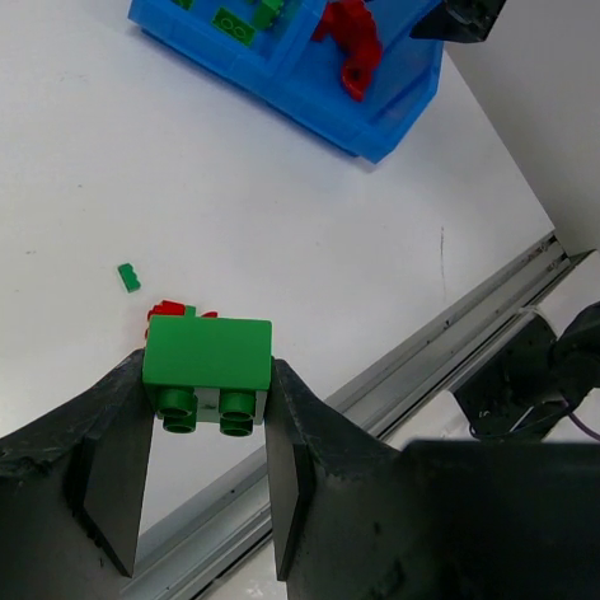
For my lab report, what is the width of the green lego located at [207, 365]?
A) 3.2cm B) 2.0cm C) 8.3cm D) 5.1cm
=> A
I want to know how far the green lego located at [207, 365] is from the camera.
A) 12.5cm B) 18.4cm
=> A
